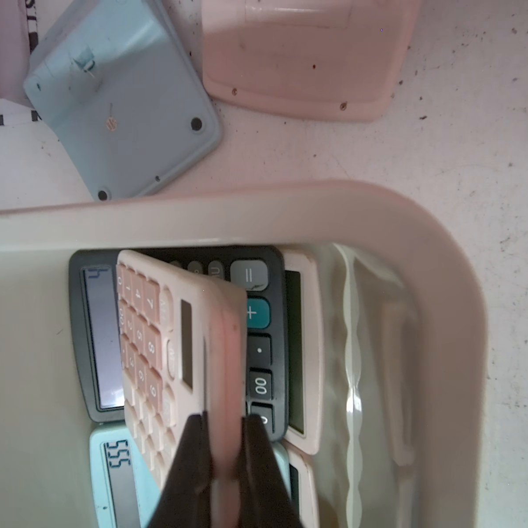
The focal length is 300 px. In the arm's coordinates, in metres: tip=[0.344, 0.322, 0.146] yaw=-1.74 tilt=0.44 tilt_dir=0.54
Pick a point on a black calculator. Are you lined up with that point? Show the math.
Black calculator: pixel (260, 347)
Going straight down, the gripper lands at: (232, 432)
Offset right in the image ≈ -0.008 m, after correcting for the viewing angle (in raw pixels, the point is right of the landing spot)
Offset up in the image ≈ -0.007 m, after correcting for the viewing angle (in raw pixels, the point is above the landing spot)
Image right, in the arm's axes = (cos(yaw), sin(yaw)) = (cos(-1.74), sin(-1.74)) = (-0.168, -0.986)
Image up, in the arm's axes = (-sin(yaw), cos(yaw)) = (0.986, -0.168)
Move = offset right · image right + offset up · image up = -0.008 · (-0.168, -0.986) + (-0.007) · (0.986, -0.168) = (-0.006, 0.009) m
Goal = tip + move = (0.344, 0.322) + (-0.006, 0.009) = (0.338, 0.331) m
Distance to move = √((-0.006)² + 0.009²) = 0.011 m
Lined up (within 0.02 m)? 0.011 < 0.02, so yes
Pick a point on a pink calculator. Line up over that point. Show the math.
Pink calculator: pixel (184, 338)
Going straight down, the gripper lands at: (232, 432)
Offset right in the image ≈ -0.020 m
Offset up in the image ≈ 0.025 m
Image right, in the arm's axes = (cos(yaw), sin(yaw)) = (cos(-1.74), sin(-1.74)) = (-0.168, -0.986)
Image up, in the arm's axes = (-sin(yaw), cos(yaw)) = (0.986, -0.168)
Move = offset right · image right + offset up · image up = -0.020 · (-0.168, -0.986) + 0.025 · (0.986, -0.168) = (0.028, 0.016) m
Goal = tip + move = (0.344, 0.322) + (0.028, 0.016) = (0.372, 0.338) m
Distance to move = √(0.028² + 0.016²) = 0.032 m
Lined up to begin with (within 0.02 m)? 0.032 ≥ 0.02, so no
